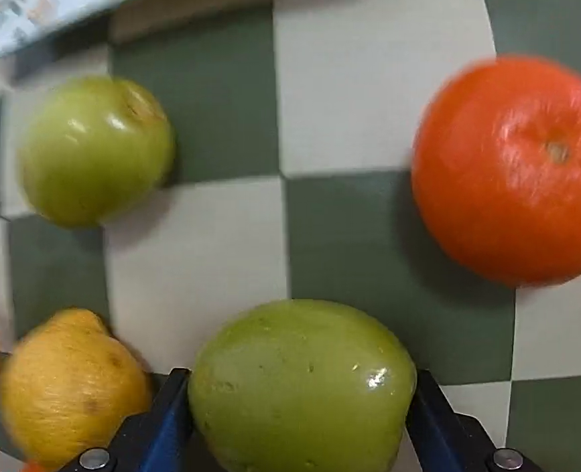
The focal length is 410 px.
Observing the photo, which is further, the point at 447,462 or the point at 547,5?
the point at 547,5

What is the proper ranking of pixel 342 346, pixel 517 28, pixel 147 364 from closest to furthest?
pixel 342 346
pixel 517 28
pixel 147 364

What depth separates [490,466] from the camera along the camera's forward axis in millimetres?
66

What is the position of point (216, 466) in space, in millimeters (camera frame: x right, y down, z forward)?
(-32, 96, 152)

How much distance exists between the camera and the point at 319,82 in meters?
0.139

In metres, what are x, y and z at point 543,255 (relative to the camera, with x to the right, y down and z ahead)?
(0.059, 0.003, 0.084)

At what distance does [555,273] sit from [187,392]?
103mm

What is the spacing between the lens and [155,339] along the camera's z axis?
0.516ft

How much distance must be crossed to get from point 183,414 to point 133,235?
8.3 centimetres

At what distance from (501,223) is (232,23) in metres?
0.125

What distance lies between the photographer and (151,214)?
15.7 cm

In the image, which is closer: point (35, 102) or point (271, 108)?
point (271, 108)

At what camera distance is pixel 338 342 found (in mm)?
97

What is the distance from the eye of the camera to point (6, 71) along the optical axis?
0.610 ft

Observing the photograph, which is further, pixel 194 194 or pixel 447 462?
pixel 194 194

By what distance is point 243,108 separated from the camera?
0.147 m

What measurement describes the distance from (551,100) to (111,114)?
0.124m

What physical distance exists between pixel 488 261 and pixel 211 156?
103mm

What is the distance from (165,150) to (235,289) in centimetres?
5.5

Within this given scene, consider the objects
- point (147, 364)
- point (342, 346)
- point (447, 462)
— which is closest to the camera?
point (447, 462)

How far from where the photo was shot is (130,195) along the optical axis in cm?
12.8

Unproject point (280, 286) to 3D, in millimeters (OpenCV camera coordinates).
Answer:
(-4, 18, 144)

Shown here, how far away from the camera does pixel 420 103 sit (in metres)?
0.130
